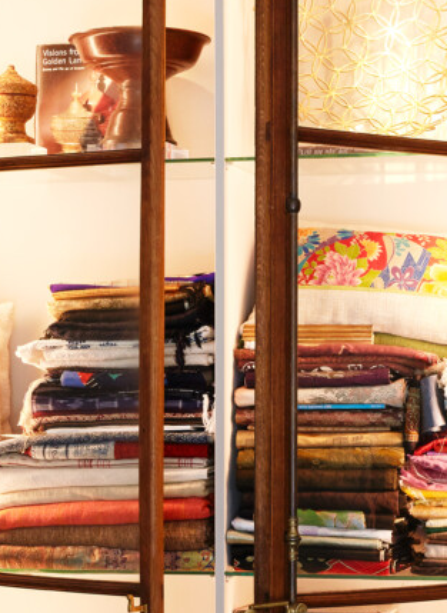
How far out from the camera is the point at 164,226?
339 centimetres

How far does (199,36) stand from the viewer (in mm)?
3495

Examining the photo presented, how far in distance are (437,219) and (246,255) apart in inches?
17.4

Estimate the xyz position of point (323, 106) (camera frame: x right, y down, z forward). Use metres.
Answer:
(0.20, -0.41, 3.25)

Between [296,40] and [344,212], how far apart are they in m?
0.39

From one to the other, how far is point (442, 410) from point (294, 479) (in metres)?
0.45

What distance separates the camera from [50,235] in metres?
3.42

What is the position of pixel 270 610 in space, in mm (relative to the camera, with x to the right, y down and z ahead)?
(92, 587, 2996)

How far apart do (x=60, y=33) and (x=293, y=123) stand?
0.64 metres

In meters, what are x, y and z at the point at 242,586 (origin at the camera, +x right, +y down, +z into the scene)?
(0.04, 0.62, 3.45)

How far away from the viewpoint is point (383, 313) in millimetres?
3308

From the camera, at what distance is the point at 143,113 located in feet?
10.7

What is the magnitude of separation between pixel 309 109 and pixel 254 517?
83cm

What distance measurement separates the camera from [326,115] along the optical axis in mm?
3250

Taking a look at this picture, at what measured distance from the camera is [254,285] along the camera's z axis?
3.47 m

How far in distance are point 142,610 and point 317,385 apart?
59 centimetres

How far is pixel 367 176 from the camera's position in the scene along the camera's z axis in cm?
332

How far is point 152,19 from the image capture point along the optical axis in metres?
3.23
